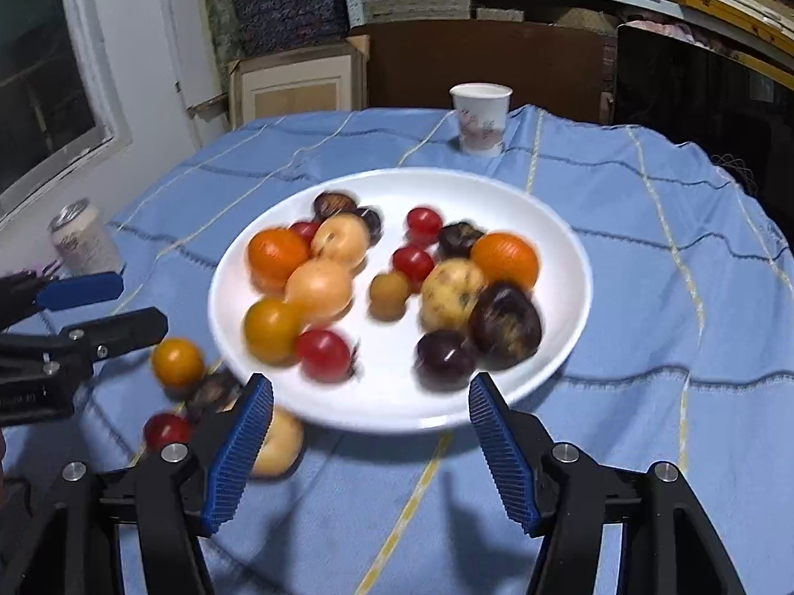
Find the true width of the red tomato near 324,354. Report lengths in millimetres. about 32 millimetres
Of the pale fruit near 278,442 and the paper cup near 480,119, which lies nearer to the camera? the pale fruit
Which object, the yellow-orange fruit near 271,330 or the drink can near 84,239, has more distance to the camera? the drink can
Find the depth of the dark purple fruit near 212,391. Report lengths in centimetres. about 19.3 centimetres
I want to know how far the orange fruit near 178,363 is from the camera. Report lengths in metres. about 0.202 metres
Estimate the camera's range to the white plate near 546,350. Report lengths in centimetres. about 18.2 centimetres
